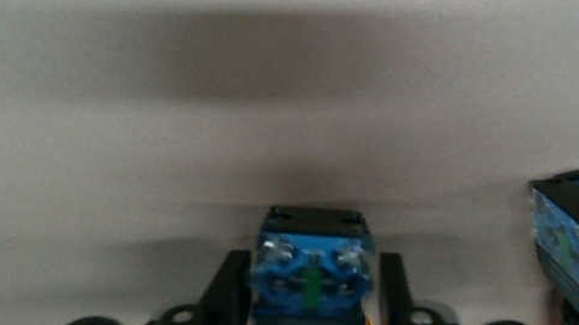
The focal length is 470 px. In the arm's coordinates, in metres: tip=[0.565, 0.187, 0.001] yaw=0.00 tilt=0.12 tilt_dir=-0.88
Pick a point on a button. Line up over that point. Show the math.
Button: pixel (312, 283)
Where the gripper would land: (318, 280)
Error right in the picture ≈ -0.002 m
Error up in the picture ≈ 0.014 m
Picture right, in the arm's axes = (cos(yaw), sin(yaw)) = (cos(0.00), sin(0.00)) = (1.000, 0.000)
Picture up, in the arm's axes = (-sin(yaw), cos(yaw)) = (0.000, 1.000)
Move = error right × picture right + error up × picture up = -0.002 × (1.000, 0.000) + 0.014 × (0.000, 1.000) = (-0.002, 0.014) m
Goal = tip + move = (0.565, 0.187) + (-0.002, 0.014) = (0.563, 0.201) m
Length of the move = √((-0.002)² + 0.014²) = 0.014 m
Lined up before the move (within 0.02 m)? 0.014 < 0.02, so yes
